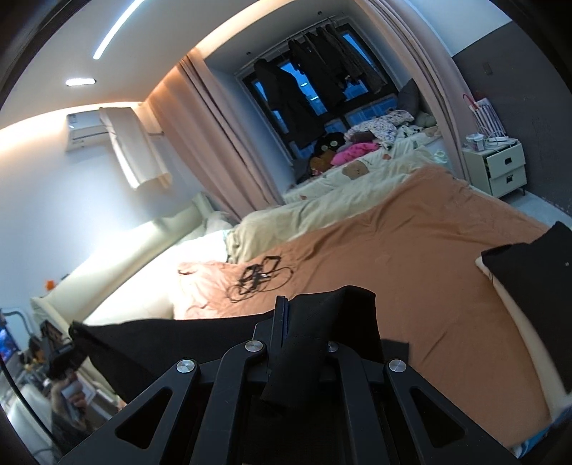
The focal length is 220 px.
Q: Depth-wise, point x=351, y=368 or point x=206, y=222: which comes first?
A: point x=351, y=368
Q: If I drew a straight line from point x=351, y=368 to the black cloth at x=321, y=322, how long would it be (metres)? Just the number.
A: 0.028
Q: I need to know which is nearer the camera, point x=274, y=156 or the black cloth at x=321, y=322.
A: black cloth at x=321, y=322
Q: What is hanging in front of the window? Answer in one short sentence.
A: Dark clothes are hanging in front of the window.
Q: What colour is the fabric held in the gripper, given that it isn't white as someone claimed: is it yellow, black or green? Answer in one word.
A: Black
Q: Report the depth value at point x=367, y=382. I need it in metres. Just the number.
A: 0.061
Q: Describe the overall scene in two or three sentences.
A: A wide-angle view shows a bedroom with a large bed, long curtains and a window with dark clothes hanging in front of it. A black gripper holding dark fabric fills the lower part of the view. A small cabinet stands by the wall on the right, and an air conditioner is mounted high on the left.
